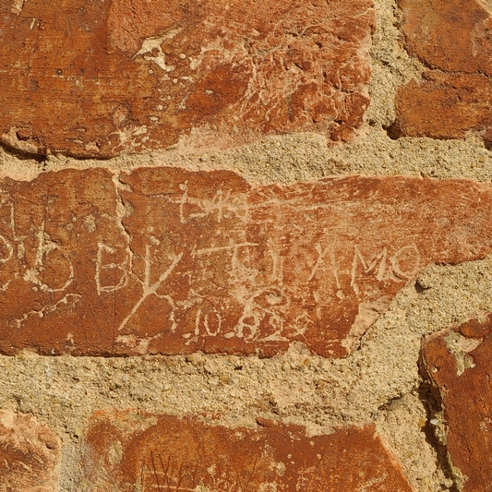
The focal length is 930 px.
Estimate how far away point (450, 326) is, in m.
0.304
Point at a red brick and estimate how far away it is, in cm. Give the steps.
Pixel: (233, 456)
Edge pixels: (83, 450), (399, 464)
Span in the image = √((399 − 83)² + (464 − 450)²) = 316 px
Physical span ≈ 10.3 cm
Depth = focal length × physical span / span in the image = 930 × 10.3 / 316 = 30.3 cm
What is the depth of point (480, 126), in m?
0.304
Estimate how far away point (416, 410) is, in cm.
30.7
